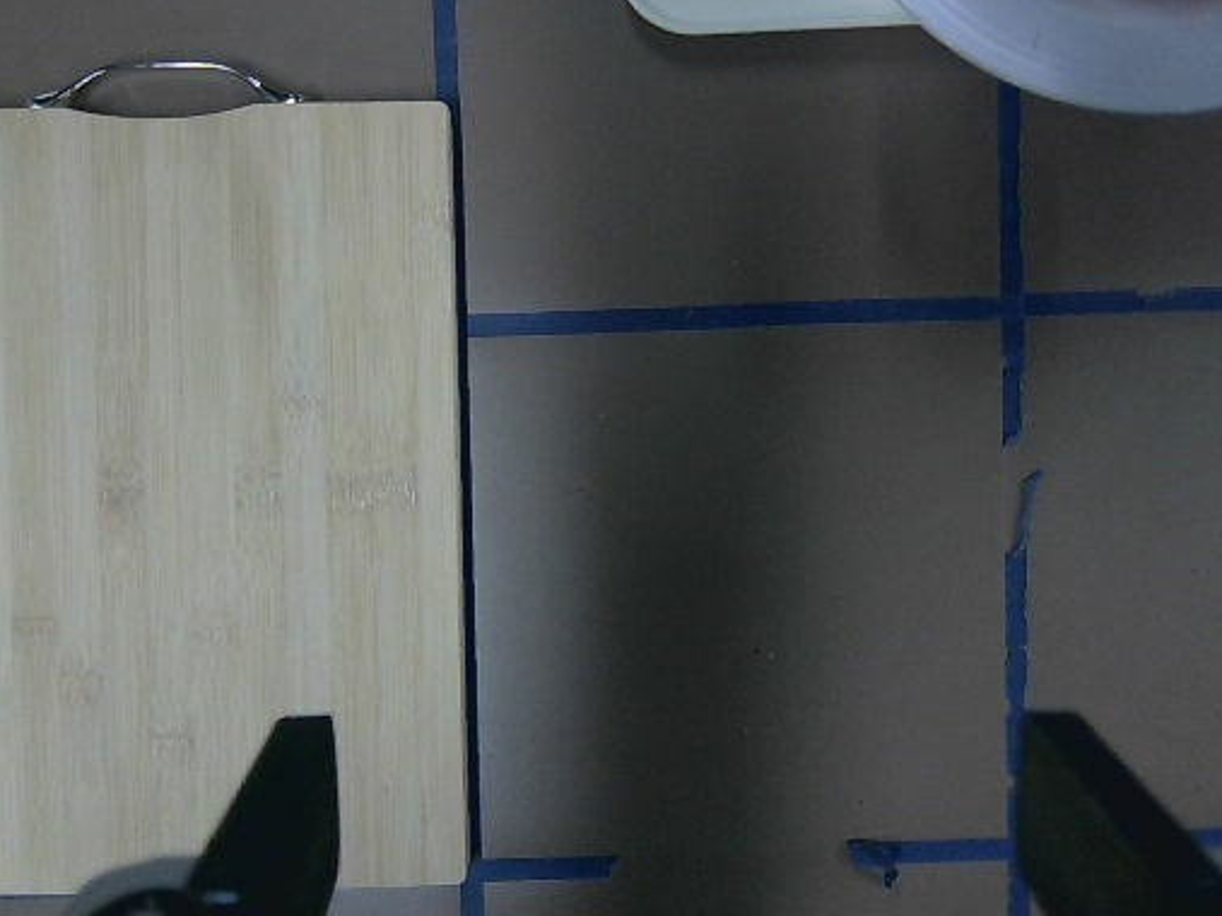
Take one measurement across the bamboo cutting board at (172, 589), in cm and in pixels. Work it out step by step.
True size ≈ 31.3 cm
Edges: (161, 118), (179, 851)
Size in pixels = sqrt((179 - 161)^2 + (851 - 118)^2) = 733 px
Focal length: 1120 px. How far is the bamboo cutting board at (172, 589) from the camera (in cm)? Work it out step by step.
Distance from the camera = focal length * true size / size in pixels = 1120 * 31.3 / 733 = 47.8 cm
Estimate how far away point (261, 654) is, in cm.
47.7
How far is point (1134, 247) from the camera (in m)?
0.481
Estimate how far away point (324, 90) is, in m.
0.480
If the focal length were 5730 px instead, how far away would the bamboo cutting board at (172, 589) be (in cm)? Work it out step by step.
Distance from the camera = focal length * true size / size in pixels = 5730 * 31.3 / 733 = 244.7 cm
